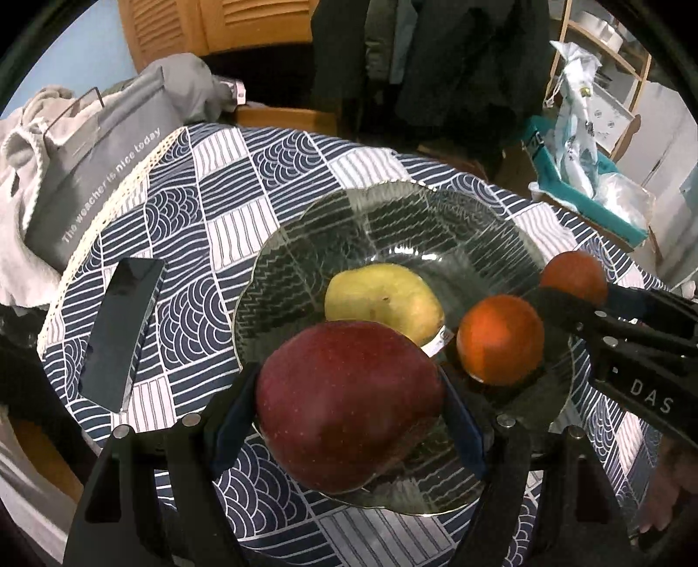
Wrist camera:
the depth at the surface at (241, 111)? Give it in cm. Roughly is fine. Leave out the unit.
63
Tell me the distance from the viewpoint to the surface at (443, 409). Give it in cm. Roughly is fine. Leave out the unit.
9
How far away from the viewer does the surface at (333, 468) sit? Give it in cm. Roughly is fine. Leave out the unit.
7
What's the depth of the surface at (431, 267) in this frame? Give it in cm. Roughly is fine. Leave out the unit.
23
